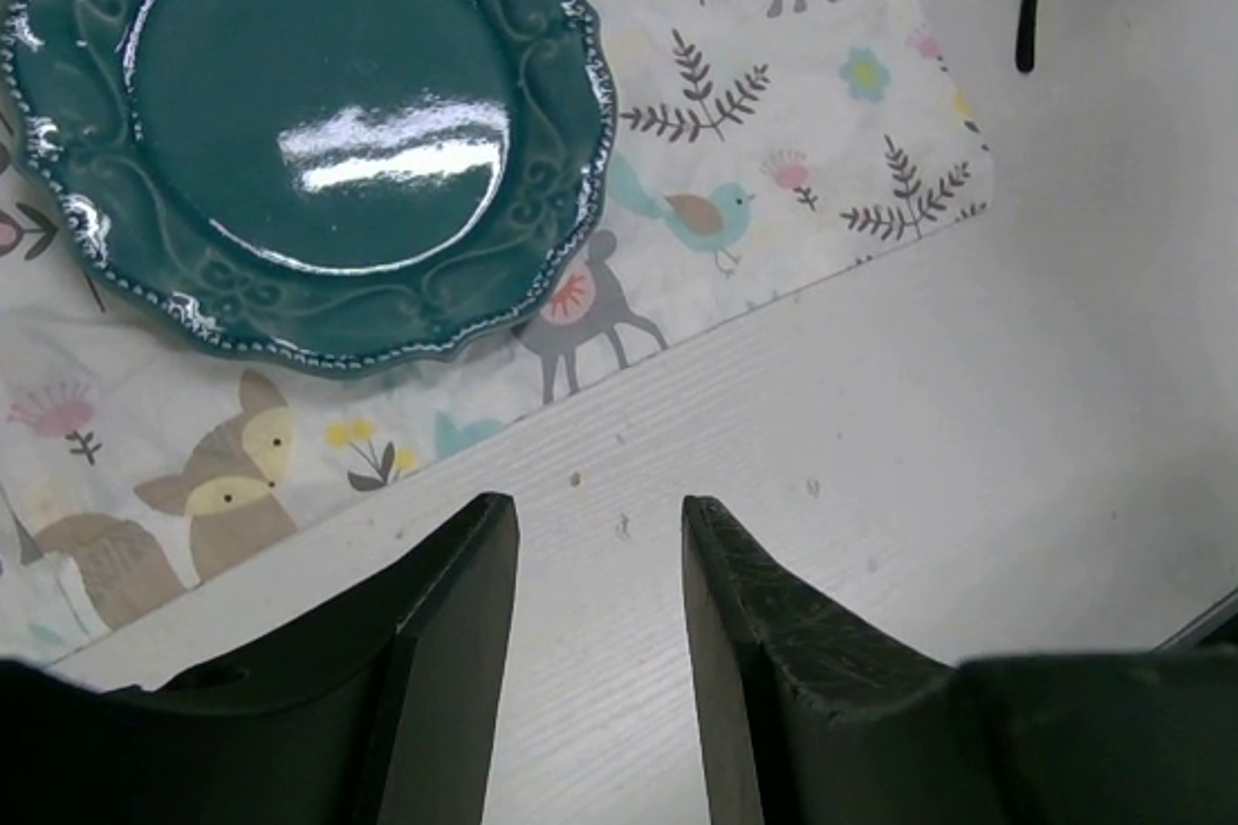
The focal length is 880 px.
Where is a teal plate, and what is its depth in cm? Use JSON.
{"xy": [315, 95], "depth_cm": 31.3}
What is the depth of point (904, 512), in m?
0.399
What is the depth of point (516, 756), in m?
0.330
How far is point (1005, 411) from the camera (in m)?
0.424
